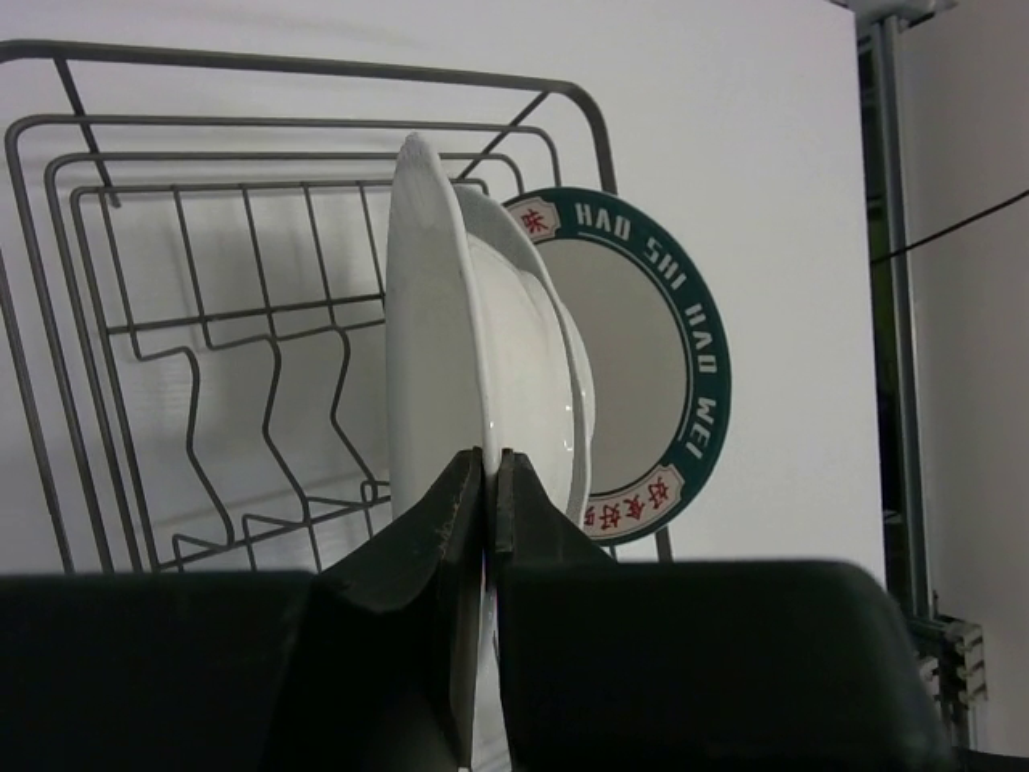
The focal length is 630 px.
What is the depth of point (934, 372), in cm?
79.9
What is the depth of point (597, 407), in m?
0.318
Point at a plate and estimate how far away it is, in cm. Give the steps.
Location: (634, 290)
Edges: (597, 192), (674, 516)
Size in pixels = sqrt((674 - 597)^2 + (516 - 192)^2) = 333 px
Actual size ≈ 15.2 cm
Distance = focal length * actual size / size in pixels = 630 * 15.2 / 333 = 28.8 cm
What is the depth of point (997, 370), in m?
0.740
